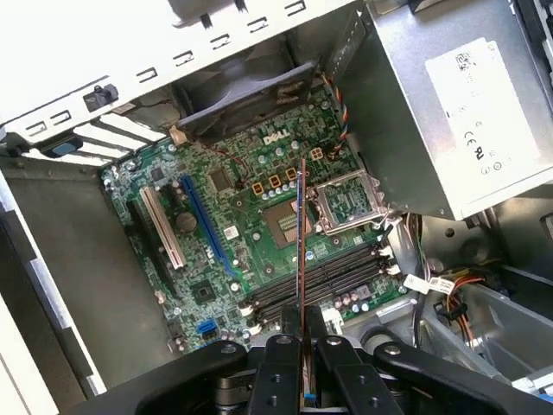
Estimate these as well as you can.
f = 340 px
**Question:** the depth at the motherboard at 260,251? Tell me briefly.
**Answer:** Depth: 352 millimeters.

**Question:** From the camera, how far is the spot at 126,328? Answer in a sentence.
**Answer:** It's roughly 293 millimeters from the lens.

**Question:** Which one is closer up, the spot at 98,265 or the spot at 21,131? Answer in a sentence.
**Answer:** It looks like the spot at 21,131 is nearer.

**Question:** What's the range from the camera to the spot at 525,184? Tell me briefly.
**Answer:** Estimated at 203 millimeters.

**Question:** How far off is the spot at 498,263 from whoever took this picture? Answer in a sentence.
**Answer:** It's about 336 millimeters away.

